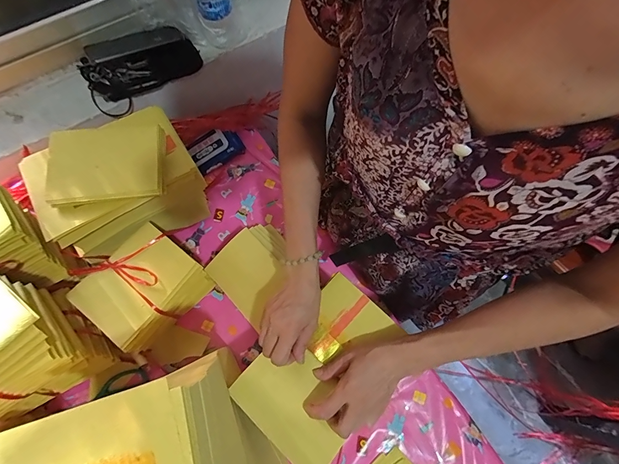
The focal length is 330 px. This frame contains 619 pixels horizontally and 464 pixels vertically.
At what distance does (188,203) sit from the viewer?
0.597m

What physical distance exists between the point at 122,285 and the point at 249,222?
10.02 inches

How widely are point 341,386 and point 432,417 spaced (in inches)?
9.81

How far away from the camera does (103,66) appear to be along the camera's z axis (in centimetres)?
57.8

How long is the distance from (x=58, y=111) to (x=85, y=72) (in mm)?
93

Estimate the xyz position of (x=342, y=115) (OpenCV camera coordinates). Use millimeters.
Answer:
(37, -129, 363)

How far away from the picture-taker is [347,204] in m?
0.489

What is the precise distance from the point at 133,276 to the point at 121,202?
0.384 ft

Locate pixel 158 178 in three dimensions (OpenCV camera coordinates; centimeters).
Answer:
(-22.9, -8.1, 49.8)

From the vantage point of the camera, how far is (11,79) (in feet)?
1.895

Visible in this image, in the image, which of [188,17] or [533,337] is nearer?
[533,337]

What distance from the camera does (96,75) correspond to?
584mm

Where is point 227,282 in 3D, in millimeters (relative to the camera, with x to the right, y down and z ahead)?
(-146, 91, 586)

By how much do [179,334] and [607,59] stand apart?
63.8 centimetres

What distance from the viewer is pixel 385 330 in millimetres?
464

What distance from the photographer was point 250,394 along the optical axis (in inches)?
17.47

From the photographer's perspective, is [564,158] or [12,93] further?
[12,93]

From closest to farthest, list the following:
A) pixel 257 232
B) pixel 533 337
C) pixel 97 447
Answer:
1. pixel 97 447
2. pixel 533 337
3. pixel 257 232

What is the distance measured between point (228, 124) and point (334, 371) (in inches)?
21.35

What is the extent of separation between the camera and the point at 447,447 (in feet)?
1.772

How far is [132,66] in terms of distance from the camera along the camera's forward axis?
1.936 feet

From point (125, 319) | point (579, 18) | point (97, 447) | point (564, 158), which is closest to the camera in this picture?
point (579, 18)

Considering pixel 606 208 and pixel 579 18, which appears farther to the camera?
pixel 606 208
